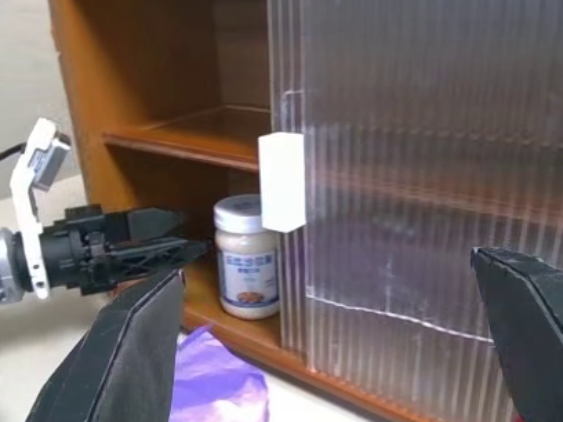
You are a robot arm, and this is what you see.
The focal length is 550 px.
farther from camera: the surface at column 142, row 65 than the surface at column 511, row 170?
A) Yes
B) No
A
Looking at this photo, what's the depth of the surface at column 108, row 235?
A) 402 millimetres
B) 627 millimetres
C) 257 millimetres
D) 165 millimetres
A
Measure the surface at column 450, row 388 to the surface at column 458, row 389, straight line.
5 millimetres
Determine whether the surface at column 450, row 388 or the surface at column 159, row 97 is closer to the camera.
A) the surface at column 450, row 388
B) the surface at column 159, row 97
A
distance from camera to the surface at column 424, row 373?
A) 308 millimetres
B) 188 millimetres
A
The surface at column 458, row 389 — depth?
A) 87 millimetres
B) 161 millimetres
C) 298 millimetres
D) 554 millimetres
C
